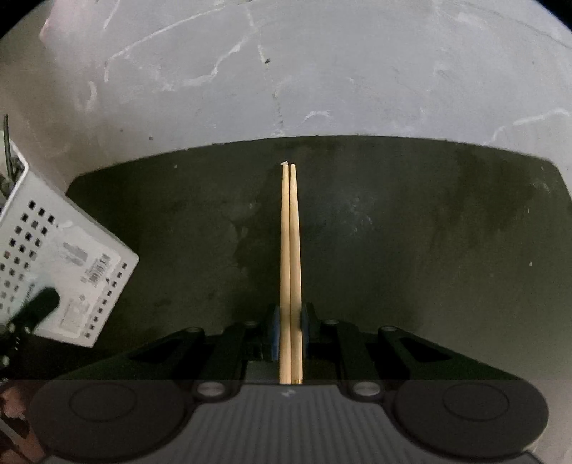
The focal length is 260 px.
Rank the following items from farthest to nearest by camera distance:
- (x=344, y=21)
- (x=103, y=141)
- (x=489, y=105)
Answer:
(x=103, y=141) → (x=489, y=105) → (x=344, y=21)

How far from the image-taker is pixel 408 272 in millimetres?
154

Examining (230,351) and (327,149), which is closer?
(230,351)

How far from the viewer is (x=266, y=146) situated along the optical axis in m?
0.229

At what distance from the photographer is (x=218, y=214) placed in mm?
206

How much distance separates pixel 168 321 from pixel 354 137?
8.44 inches

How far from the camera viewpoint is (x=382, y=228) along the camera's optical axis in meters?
0.171

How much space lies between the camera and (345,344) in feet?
0.243

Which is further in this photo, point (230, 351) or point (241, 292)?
point (241, 292)

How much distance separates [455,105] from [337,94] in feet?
0.324

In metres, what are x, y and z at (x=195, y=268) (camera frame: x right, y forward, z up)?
(-0.069, 0.189, -0.019)

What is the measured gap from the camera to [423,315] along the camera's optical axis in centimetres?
14.0

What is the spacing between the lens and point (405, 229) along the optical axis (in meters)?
0.167

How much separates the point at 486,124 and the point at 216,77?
230 mm

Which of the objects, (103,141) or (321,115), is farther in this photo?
(103,141)

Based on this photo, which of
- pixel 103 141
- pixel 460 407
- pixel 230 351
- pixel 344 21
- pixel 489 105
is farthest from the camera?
pixel 103 141

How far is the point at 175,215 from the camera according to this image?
21.5 cm

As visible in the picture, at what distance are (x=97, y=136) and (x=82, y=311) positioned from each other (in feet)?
0.614

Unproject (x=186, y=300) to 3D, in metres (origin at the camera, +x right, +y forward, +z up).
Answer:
(-0.074, 0.180, -0.043)

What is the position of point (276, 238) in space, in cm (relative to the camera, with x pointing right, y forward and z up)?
(-0.7, 18.8, 0.3)

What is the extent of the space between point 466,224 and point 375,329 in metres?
0.102

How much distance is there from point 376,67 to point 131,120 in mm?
223

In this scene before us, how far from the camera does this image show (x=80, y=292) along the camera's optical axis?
172 millimetres
